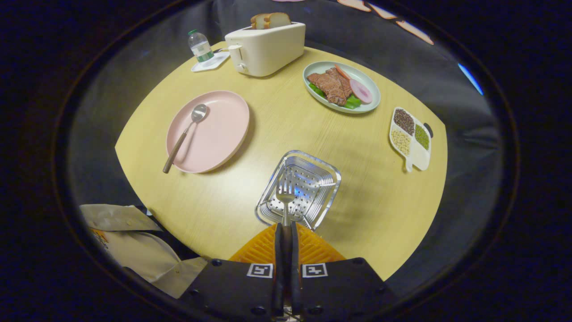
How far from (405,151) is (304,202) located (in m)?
0.263

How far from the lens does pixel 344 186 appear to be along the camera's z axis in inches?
10.30

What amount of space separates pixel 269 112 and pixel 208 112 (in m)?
0.148

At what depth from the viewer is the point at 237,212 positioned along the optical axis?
0.829ft

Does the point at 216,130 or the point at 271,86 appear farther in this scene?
the point at 271,86

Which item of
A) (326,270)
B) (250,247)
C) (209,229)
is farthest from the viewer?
(209,229)

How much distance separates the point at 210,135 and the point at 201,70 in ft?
1.106

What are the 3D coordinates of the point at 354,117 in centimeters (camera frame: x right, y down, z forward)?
(14.8, -12.8, 29.2)

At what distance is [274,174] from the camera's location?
25.0 cm

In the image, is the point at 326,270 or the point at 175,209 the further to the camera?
the point at 175,209

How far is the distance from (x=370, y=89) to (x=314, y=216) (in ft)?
1.267

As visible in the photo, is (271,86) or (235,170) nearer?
(235,170)

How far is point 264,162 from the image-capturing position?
0.889 feet

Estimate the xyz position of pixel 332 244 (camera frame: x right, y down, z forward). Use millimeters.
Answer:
(85, 174, 240)

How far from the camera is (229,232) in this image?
0.804 feet

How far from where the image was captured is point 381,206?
252 mm

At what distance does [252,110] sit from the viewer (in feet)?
0.963

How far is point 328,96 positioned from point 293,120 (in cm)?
9.5

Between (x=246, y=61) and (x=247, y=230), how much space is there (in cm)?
42.4

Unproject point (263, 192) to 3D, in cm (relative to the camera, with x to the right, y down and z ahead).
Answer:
(-4.6, 5.2, 25.4)

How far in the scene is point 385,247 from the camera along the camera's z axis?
232 millimetres

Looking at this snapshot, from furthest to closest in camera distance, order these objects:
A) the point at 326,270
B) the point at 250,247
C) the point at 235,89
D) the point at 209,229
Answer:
the point at 235,89
the point at 209,229
the point at 250,247
the point at 326,270

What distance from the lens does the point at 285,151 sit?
27.6 centimetres
